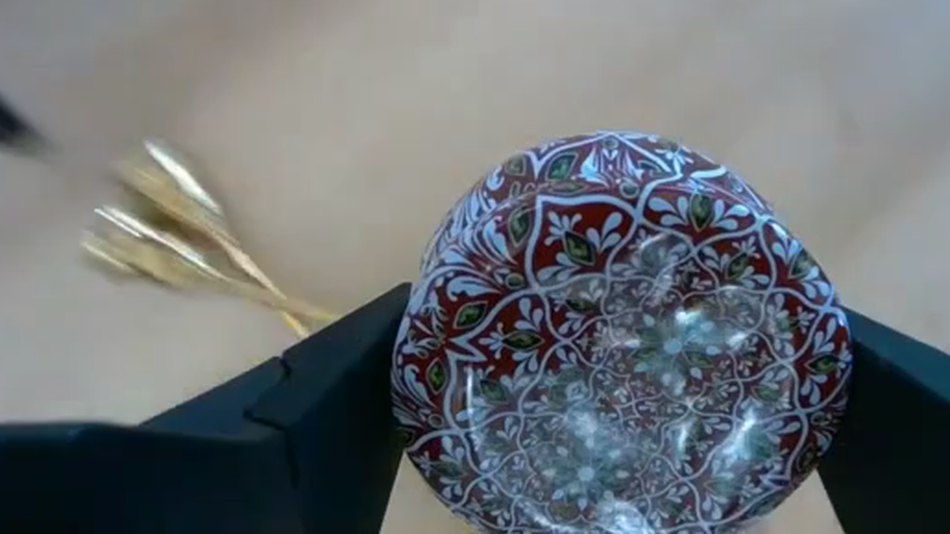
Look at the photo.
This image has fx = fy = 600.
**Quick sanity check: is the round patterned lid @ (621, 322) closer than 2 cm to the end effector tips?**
Nope

